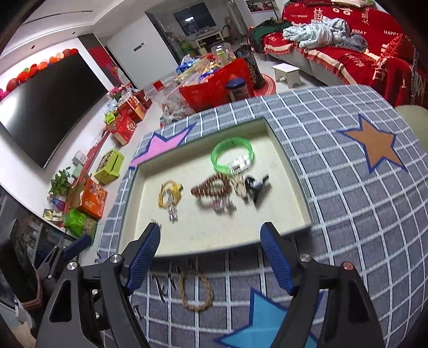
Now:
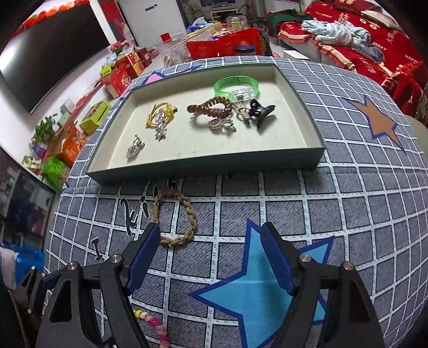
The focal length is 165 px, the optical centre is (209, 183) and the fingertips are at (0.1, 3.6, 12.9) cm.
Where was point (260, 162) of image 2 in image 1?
[258, 242]
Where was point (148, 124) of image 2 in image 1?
[159, 204]
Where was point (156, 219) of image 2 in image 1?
[183, 292]
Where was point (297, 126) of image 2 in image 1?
[290, 193]
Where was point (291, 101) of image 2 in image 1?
[285, 164]
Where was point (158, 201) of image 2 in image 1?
[182, 279]
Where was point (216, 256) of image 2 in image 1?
[230, 315]
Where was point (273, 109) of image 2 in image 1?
[267, 179]
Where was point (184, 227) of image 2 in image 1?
[204, 295]
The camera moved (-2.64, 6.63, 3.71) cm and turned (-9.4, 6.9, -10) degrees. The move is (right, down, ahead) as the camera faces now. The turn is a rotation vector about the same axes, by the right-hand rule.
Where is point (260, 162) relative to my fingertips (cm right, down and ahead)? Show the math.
Same point in image 1: (258, 242)
Lens distortion: too large to triangulate
Depth by eye ≈ 14.9 cm
Right of the camera = (x − centre x) × depth ÷ focal length = (260 − 209) × 14.9 ÷ 165 = 4.6 cm
Down from the camera = (y − centre y) × depth ÷ focal length = (162 − 183) × 14.9 ÷ 165 = -1.9 cm
Offset = (right, down, depth) − fingertips = (4.6, -1.9, 14.9) − (0.1, 3.6, 12.9) = (4.5, -5.5, 2.0) cm
Between the fingers? no
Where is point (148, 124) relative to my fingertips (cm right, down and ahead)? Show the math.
Same point in image 1: (159, 204)
Lens distortion: too large to triangulate
Depth by eye ≈ 23.7 cm
Right of the camera ≈ -9.8 cm
Down from the camera ≈ -9.4 cm
Offset = (right, down, depth) − fingertips = (-9.8, -9.4, 23.7) − (0.1, 3.6, 12.9) = (-9.9, -13.0, 10.8) cm
Between the fingers? no
